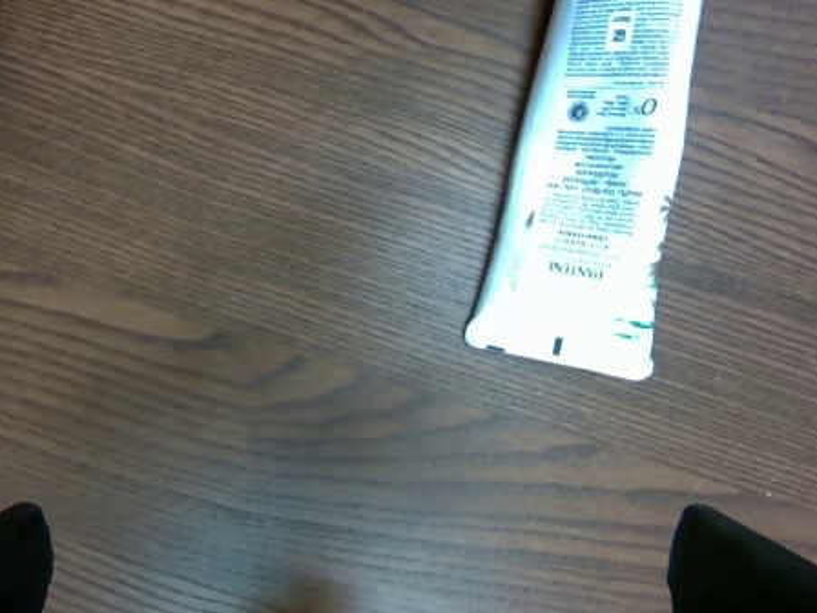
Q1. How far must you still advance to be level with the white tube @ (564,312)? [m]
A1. 0.148 metres

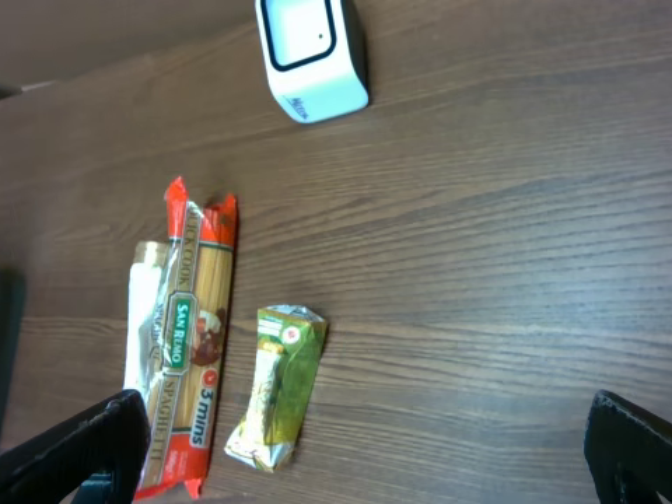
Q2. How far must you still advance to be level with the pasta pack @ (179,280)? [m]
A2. 0.320 metres

